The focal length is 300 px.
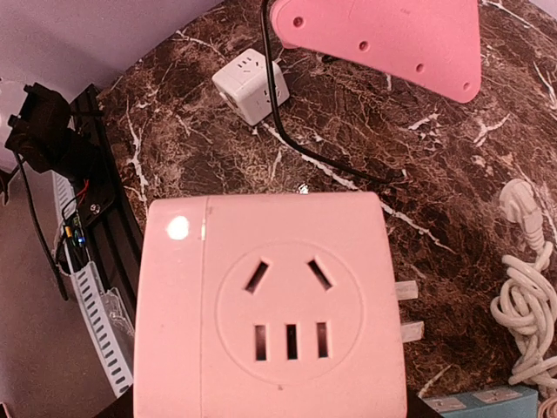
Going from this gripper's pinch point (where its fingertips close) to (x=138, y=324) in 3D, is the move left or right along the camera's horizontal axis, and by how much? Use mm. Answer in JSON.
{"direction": "left", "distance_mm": 30}

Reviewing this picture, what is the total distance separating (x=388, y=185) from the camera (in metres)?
0.262

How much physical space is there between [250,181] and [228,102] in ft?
0.318

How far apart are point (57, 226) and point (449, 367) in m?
0.510

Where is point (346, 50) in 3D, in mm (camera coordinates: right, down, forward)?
(42, -88, 146)

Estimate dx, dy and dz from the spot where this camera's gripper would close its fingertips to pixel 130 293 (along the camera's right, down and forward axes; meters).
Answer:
(-0.156, 0.041, 0.203)

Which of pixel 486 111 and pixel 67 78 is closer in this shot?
pixel 486 111

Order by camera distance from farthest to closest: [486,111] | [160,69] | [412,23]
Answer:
[160,69] > [486,111] > [412,23]

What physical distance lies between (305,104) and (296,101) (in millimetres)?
12

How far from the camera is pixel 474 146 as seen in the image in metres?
0.248

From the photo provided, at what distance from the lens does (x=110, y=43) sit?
43.0cm

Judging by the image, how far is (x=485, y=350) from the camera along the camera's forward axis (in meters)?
0.189

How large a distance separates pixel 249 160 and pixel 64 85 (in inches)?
17.43

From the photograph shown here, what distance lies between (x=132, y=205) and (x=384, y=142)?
0.964ft

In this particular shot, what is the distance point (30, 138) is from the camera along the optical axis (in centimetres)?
25.0

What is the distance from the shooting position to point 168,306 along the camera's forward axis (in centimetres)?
6.0

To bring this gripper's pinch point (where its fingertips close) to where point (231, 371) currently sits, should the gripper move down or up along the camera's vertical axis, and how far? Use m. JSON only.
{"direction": "up", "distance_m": 0.019}

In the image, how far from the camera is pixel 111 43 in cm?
43.1

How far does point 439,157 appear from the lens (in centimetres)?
25.6

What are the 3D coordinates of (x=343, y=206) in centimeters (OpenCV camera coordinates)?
(1.8, -0.1, 7.1)

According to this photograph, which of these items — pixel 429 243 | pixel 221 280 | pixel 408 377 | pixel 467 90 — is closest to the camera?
pixel 221 280

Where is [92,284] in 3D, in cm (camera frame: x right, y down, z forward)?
(-21.8, 9.2, 31.4)

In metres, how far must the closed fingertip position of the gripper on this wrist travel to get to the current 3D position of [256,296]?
0.047

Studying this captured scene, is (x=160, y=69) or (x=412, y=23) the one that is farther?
(x=160, y=69)

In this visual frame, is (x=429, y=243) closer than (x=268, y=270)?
No

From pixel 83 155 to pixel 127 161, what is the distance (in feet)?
0.214

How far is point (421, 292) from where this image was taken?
22.3 cm
